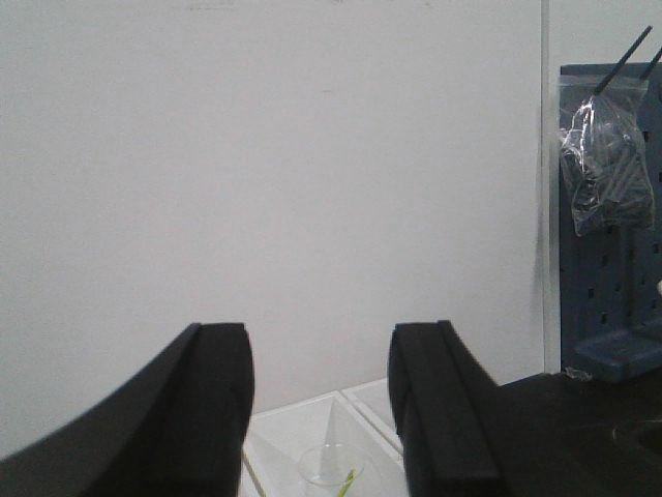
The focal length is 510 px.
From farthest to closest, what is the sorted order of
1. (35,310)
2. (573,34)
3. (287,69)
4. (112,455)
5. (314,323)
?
(573,34) → (314,323) → (287,69) → (35,310) → (112,455)

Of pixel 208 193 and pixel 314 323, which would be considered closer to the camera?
pixel 208 193

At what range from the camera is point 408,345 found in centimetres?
10.1

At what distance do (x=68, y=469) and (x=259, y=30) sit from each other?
68.2 cm

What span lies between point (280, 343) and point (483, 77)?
0.53 m

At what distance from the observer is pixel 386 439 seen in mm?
596

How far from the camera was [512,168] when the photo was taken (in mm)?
872

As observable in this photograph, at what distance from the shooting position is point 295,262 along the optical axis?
0.74m

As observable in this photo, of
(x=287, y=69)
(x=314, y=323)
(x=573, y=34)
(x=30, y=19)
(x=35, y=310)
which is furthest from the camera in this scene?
(x=573, y=34)

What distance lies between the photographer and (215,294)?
704 mm

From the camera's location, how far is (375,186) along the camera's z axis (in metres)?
0.78

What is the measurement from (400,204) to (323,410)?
328mm

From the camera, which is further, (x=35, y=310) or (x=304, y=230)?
(x=304, y=230)

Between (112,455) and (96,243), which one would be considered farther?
(96,243)

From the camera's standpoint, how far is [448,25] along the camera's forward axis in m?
0.79

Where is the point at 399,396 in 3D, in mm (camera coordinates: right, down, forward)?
(16, 33, 99)

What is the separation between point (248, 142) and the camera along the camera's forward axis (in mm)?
694

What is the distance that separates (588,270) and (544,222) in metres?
0.13

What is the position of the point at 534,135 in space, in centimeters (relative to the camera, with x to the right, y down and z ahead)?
(37.8, -15.9, 87.8)

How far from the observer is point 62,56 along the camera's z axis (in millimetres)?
598

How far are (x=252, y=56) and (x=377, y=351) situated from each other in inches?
19.06

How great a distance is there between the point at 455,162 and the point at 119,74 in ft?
1.69

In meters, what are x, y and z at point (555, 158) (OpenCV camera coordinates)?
(0.413, -0.117, 0.873)
